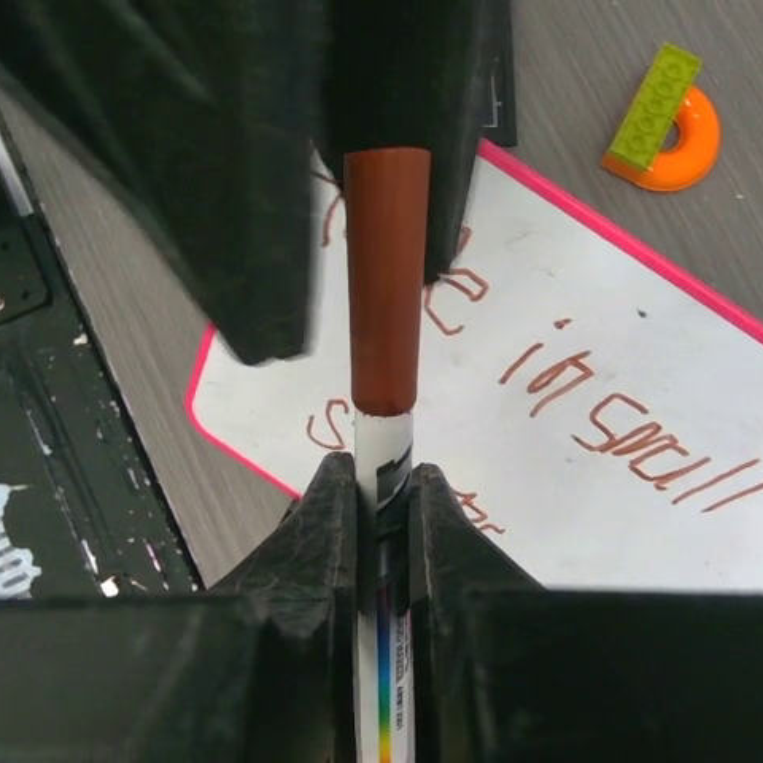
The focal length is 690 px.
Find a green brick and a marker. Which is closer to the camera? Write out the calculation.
Green brick: at (657, 88), depth ~ 51.0 cm
Marker: at (388, 286), depth ~ 10.0 cm
Comparison: 10.0 < 51.0
Answer: marker
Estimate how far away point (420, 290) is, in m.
0.104
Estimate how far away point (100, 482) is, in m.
0.486
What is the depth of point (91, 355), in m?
0.495
